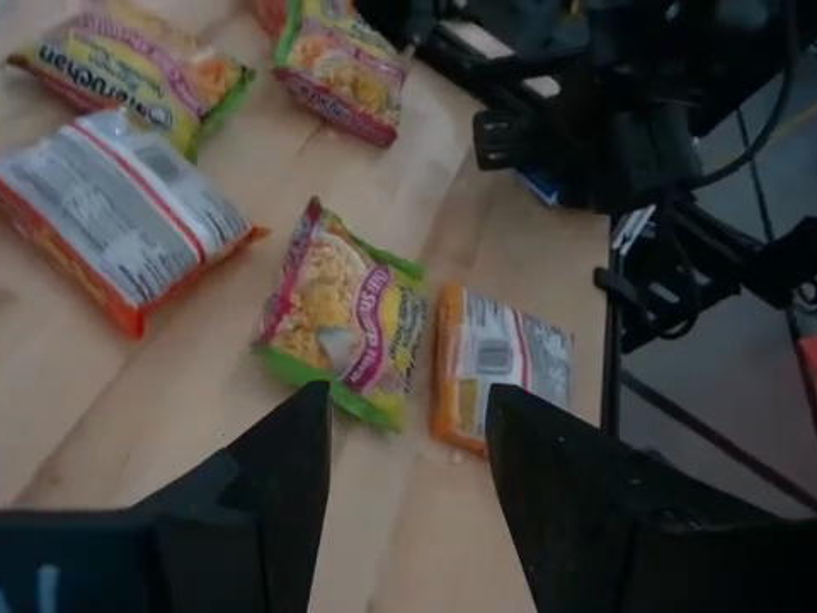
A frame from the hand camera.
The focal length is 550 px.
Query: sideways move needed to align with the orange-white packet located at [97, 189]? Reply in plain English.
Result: Should be 0.165 m to the left.
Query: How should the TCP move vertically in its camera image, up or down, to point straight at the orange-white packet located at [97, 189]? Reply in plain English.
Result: Up.
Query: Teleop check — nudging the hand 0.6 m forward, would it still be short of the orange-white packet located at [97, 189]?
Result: no
